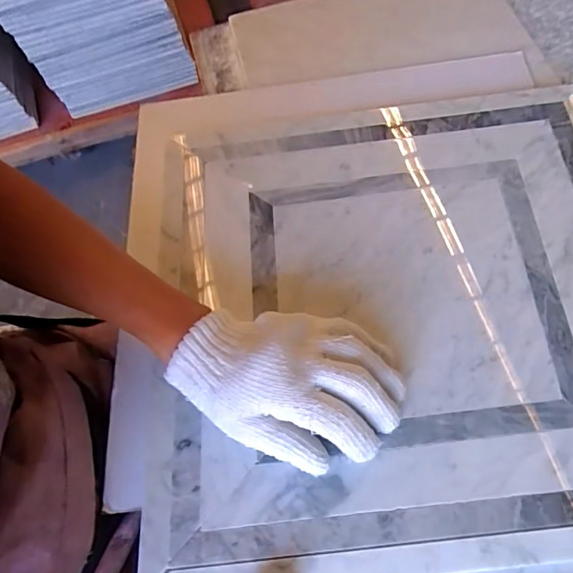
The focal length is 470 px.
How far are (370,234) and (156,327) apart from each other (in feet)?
0.608

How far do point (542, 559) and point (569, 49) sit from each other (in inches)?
19.81

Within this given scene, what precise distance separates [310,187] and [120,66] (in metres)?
1.267

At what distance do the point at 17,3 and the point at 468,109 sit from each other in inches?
51.15

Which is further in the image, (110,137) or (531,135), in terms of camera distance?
(110,137)

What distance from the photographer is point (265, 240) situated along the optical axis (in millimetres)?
411

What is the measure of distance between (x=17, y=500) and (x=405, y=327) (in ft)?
0.907

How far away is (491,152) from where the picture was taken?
0.417 metres

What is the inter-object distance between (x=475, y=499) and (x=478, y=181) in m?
0.265

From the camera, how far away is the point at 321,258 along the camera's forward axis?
394mm

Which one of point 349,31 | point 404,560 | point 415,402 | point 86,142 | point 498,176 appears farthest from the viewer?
point 86,142

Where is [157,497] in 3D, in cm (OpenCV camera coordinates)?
(-8.6, 14.7, 32.1)

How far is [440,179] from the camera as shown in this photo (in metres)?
0.412

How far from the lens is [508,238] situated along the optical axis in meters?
0.371

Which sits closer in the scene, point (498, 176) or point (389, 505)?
point (389, 505)

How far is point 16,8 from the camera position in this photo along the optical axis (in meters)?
1.334

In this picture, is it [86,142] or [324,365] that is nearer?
[324,365]

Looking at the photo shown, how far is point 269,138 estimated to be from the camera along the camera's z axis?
46.9cm

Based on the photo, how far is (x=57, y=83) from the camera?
1.475 meters

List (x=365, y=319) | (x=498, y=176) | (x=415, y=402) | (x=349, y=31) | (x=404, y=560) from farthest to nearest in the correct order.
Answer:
1. (x=349, y=31)
2. (x=498, y=176)
3. (x=365, y=319)
4. (x=415, y=402)
5. (x=404, y=560)

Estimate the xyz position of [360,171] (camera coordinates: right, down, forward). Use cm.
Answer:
(7.0, -9.9, 42.6)

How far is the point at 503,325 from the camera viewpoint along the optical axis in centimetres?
33.5

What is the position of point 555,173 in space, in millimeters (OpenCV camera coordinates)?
(238, -97, 396)
